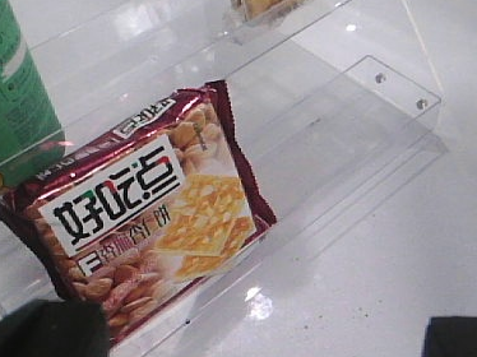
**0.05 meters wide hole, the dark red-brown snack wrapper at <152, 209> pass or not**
No

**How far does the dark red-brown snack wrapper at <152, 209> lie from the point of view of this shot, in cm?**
It's about 36.1 centimeters away.

